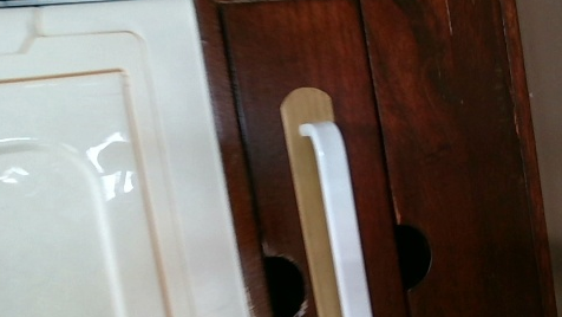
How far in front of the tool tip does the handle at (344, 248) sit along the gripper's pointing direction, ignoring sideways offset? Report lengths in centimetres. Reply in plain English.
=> 7.3 cm forward.
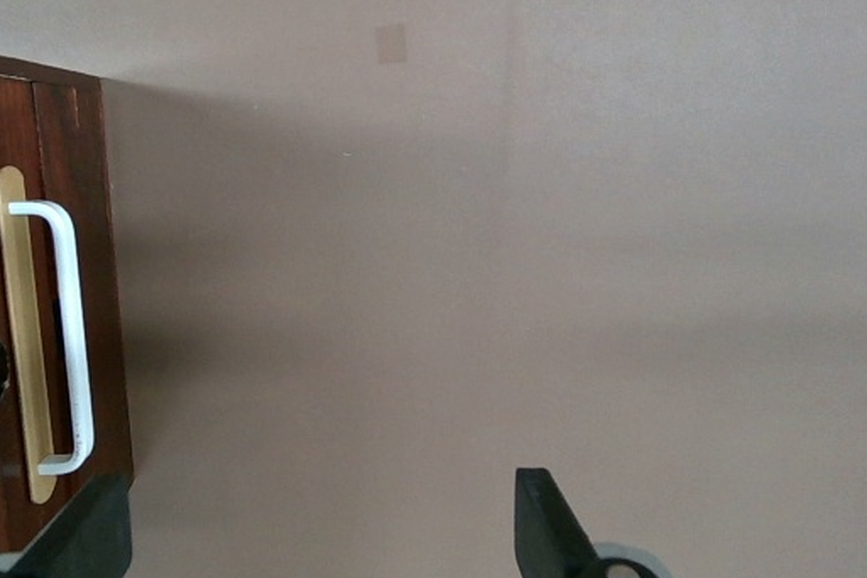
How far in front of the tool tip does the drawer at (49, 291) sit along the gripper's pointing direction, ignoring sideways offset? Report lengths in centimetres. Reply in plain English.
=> 25.4 cm forward.
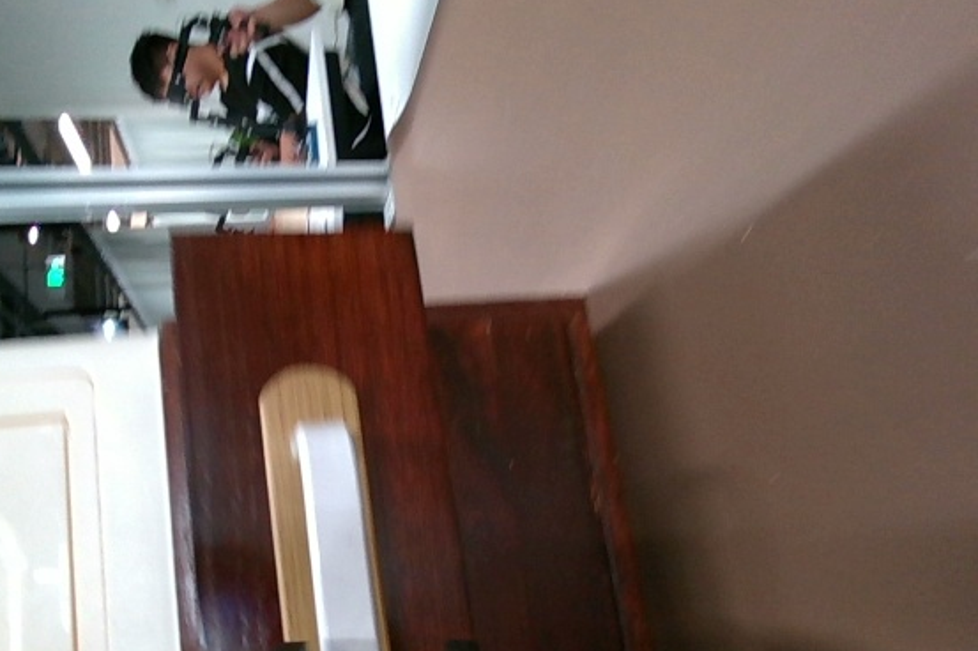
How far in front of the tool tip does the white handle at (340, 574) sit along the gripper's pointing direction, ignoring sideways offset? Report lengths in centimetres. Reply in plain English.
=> 1.2 cm forward.
